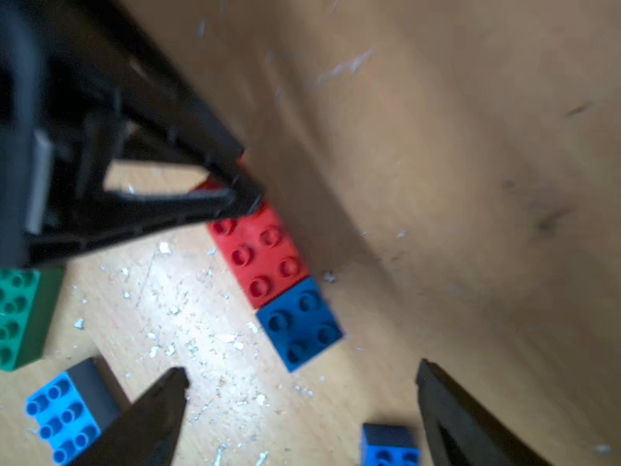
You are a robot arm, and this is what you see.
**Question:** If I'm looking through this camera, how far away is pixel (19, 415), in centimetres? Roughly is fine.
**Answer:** 17 cm

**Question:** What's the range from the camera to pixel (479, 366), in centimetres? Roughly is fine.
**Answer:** 18 cm

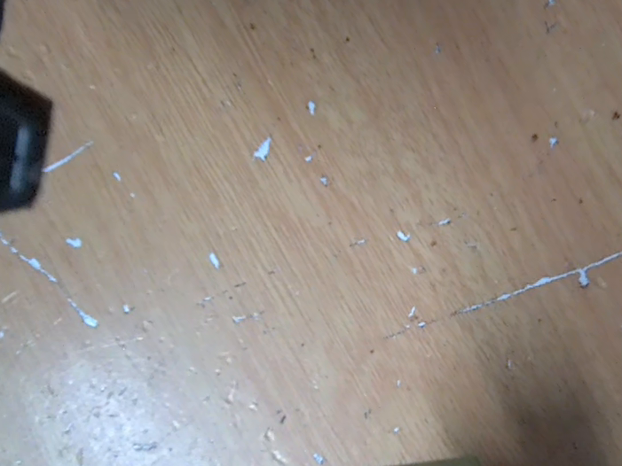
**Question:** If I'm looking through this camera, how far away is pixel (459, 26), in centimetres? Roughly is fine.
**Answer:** 20 cm

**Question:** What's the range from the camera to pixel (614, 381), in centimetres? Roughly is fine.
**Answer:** 18 cm

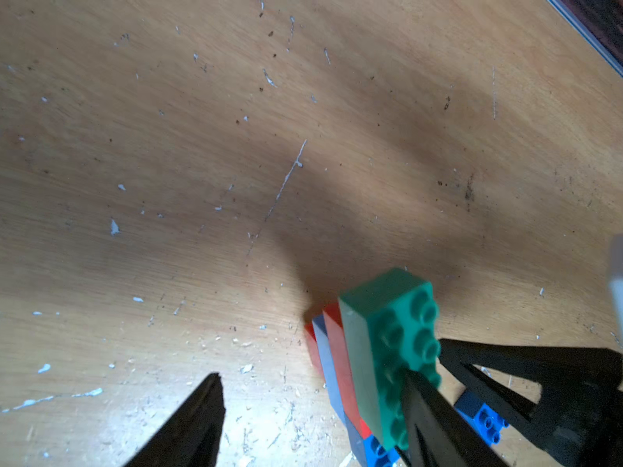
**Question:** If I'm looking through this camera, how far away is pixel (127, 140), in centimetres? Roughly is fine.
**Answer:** 14 cm

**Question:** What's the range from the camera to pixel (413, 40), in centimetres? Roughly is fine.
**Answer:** 23 cm

